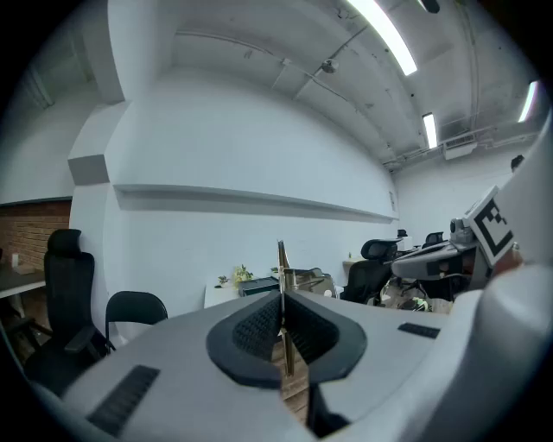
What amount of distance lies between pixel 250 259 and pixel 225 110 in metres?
1.448

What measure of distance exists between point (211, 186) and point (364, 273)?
1.256 metres

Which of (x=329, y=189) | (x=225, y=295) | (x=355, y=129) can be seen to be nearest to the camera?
(x=225, y=295)

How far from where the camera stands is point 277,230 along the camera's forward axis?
1265 mm

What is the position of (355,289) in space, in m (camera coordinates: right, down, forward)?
(0.567, 0.506, 0.824)

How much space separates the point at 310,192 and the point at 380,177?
2714mm

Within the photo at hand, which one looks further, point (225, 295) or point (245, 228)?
point (245, 228)

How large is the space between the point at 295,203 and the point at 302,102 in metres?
1.718

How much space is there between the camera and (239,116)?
104.6 cm

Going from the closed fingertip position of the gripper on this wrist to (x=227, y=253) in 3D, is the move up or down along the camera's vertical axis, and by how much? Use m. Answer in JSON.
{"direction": "down", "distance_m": 0.205}

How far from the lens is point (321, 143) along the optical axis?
1.605 m

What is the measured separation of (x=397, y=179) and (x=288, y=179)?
4.262 m

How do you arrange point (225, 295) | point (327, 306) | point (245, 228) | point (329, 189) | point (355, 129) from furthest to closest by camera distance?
point (355, 129) → point (329, 189) → point (245, 228) → point (225, 295) → point (327, 306)

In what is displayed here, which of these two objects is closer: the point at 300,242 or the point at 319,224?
the point at 300,242

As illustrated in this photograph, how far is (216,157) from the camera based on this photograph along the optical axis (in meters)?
0.904

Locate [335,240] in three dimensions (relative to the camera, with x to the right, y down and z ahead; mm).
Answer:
(764, 253, 1676)

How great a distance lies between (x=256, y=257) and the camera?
1.118m

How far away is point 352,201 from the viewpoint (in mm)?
1747

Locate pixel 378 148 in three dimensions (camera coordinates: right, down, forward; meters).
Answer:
(2.446, -1.824, 2.482)

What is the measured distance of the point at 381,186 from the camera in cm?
259.8

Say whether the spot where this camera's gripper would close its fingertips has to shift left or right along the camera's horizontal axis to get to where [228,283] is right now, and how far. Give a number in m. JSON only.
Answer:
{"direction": "left", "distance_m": 0.372}

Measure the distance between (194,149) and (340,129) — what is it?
247.4 centimetres

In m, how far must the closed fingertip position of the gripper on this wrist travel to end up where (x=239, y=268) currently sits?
0.967

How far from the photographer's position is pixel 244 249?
1082 millimetres

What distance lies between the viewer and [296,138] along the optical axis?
1374 mm

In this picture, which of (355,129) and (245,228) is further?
(355,129)

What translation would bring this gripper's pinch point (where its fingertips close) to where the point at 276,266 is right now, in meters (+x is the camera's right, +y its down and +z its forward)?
(-0.040, 0.370, 1.088)
